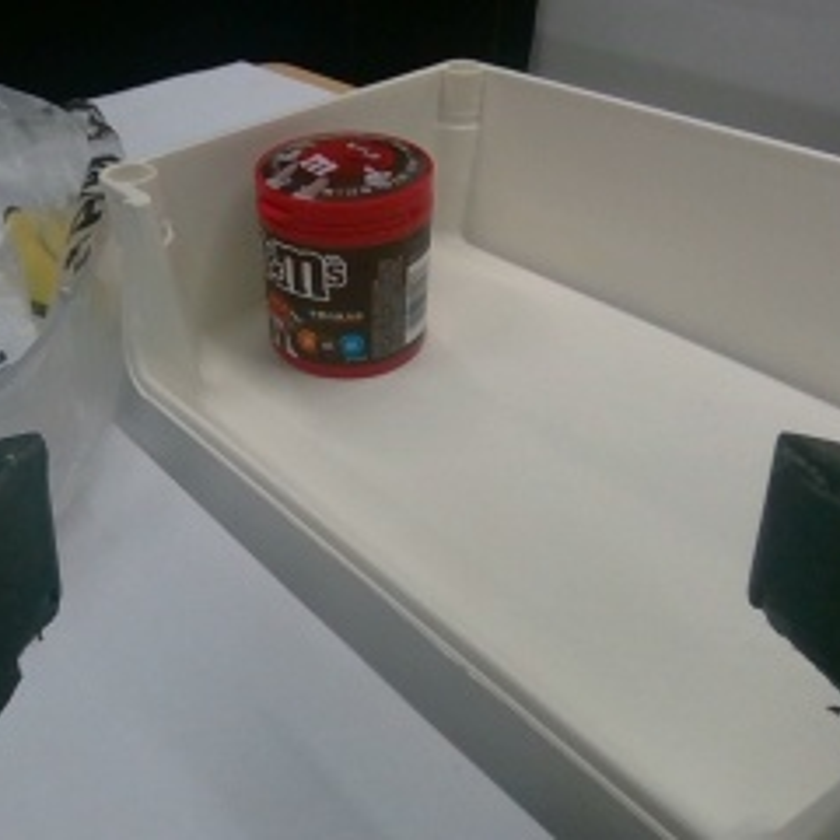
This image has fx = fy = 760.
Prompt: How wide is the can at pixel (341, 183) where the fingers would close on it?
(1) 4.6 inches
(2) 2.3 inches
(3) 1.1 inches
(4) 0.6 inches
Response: 2

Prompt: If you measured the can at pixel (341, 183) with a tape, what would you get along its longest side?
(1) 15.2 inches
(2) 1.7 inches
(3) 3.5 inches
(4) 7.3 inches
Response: 3

